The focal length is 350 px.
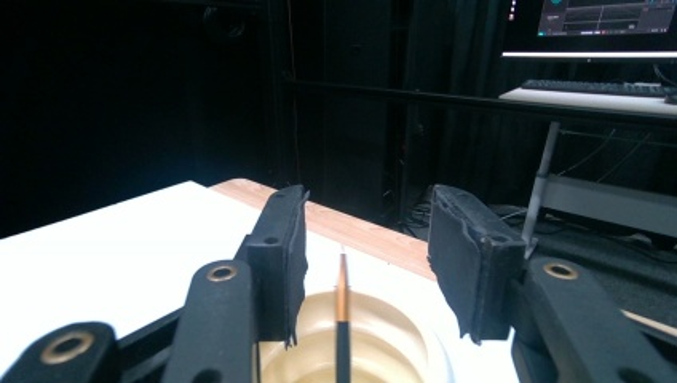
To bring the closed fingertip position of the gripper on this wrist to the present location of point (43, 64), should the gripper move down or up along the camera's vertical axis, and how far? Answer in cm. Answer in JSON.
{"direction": "up", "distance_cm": 34.1}

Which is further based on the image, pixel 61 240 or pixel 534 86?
pixel 534 86

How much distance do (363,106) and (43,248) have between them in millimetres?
1277

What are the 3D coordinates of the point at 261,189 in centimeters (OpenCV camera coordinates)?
(-13.6, -0.4, 61.8)

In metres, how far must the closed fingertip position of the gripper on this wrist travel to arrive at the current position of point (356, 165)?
1.52

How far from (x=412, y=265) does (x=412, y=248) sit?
0.04 m

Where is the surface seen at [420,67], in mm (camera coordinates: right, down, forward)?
(391, -583, 1633)

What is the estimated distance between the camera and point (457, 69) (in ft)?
6.25

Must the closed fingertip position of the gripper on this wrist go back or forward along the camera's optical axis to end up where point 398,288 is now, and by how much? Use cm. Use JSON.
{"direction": "forward", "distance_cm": 23.8}

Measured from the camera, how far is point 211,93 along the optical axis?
4.352 feet

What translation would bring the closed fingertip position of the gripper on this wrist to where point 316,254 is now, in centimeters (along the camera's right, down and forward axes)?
(-3.3, 6.7, 29.0)

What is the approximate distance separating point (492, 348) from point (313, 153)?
1370 millimetres

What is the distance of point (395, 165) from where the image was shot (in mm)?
1693

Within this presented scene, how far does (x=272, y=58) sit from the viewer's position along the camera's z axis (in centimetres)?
135.0

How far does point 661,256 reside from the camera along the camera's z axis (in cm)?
157.1

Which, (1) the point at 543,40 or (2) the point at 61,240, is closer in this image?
(2) the point at 61,240

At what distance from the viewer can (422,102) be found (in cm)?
105.7

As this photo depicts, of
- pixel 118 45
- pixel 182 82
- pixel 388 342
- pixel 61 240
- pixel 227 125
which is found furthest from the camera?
pixel 227 125

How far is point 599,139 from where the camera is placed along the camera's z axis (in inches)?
57.16

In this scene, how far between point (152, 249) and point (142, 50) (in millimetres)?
950

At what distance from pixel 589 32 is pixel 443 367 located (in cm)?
149.5

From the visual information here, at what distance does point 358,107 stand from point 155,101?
0.79 meters

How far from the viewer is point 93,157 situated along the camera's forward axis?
1073mm

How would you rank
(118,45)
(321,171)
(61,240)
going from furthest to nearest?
(321,171) > (118,45) > (61,240)

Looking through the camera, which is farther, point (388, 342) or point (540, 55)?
point (540, 55)

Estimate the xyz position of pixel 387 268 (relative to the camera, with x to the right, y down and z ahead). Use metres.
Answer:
(0.054, 0.085, 0.380)

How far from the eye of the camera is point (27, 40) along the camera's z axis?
87.0cm
